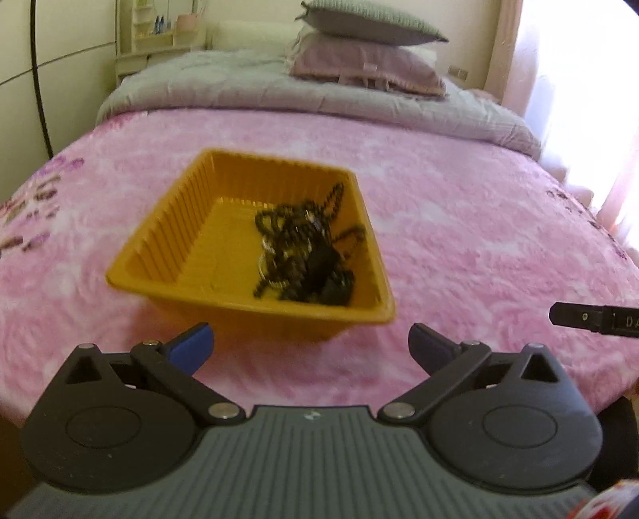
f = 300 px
Work out how far the point at [322, 385] is from the camera's viewpoint. I need it in inches. Roughly is fine. Number only.
8

Camera distance of the point at [545, 286], in inches? Roughly is fine. Number only.
14

Looking at this photo, what's the depth of the point at [366, 57], in inches? Roughly is fine. Number only.
29

Which of the point at [157, 280] and the point at [152, 32] is at the front, depth-wise?
point at [157, 280]

Is the point at [146, 303] less than 7.1 inches from the camera? Reply YES or NO.
NO

please estimate depth for the point at [447, 74]
I need it in inches. Roughly is fine. Number only.
72

